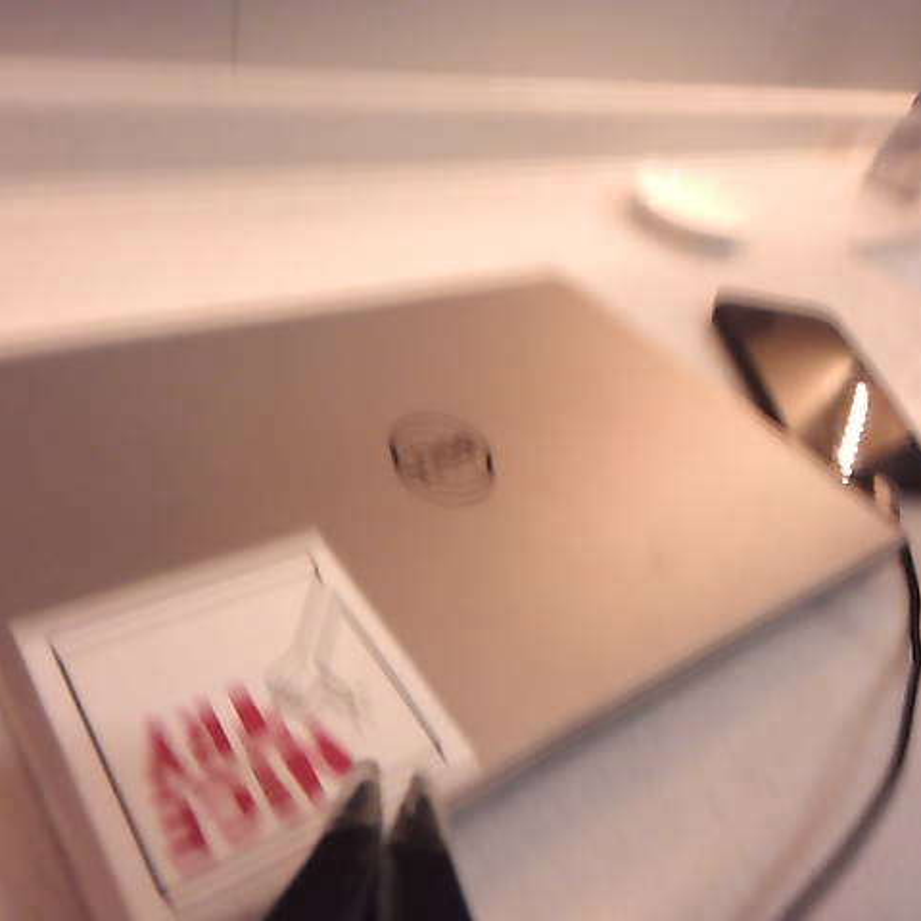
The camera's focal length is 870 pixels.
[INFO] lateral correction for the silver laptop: Right.
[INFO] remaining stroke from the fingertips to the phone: 37.9 centimeters.
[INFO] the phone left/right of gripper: Right.
